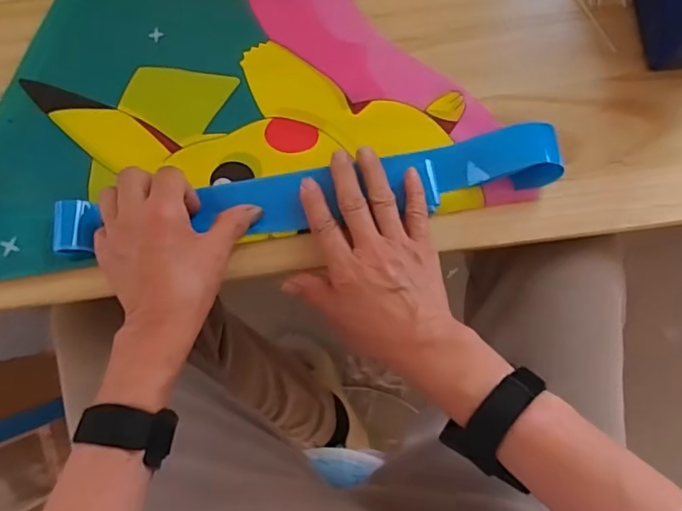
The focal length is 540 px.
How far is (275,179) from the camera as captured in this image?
1.470 feet

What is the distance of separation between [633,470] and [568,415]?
0.042 metres

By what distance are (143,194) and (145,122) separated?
3.94 inches

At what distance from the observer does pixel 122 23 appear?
45.2 cm

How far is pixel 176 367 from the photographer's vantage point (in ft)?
1.151

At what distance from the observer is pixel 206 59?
460mm

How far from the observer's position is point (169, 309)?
35.7 cm

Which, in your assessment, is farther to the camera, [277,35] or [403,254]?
[277,35]

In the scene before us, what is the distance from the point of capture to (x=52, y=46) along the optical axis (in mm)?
442

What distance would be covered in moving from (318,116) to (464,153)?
0.413 feet

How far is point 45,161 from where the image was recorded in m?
0.443

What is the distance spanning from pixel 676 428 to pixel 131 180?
1.228m

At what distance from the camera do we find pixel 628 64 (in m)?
0.460

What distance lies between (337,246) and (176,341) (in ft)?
0.442

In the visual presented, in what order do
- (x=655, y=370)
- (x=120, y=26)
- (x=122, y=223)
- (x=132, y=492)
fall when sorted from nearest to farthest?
(x=132, y=492) < (x=122, y=223) < (x=120, y=26) < (x=655, y=370)

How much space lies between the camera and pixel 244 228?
424mm

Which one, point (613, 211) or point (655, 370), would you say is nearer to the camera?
point (613, 211)

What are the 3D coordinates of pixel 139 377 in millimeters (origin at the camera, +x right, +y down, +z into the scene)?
(-128, 78, 337)

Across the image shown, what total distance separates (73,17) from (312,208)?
10.30 inches

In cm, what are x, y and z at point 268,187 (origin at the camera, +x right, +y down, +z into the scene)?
(-6.1, -5.7, 44.8)

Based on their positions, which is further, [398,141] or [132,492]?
[398,141]

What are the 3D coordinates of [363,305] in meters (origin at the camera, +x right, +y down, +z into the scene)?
(0.016, 0.036, 0.388)

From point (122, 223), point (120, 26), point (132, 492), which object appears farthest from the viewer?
point (120, 26)
